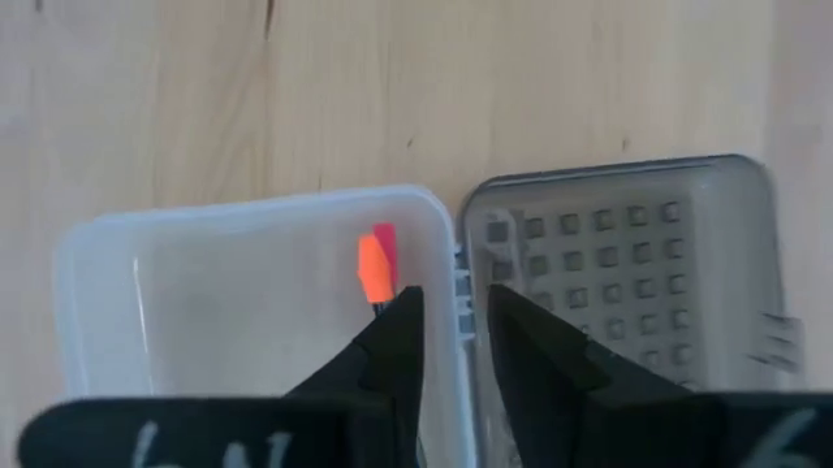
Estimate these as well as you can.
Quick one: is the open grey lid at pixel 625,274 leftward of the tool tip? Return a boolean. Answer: false
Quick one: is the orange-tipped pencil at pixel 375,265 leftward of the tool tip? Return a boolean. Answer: true
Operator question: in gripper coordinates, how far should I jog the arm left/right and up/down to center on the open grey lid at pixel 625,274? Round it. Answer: Go 8 cm to the right and 3 cm down.
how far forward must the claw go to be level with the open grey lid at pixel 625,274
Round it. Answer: Roughly 7 cm ahead of the tips.
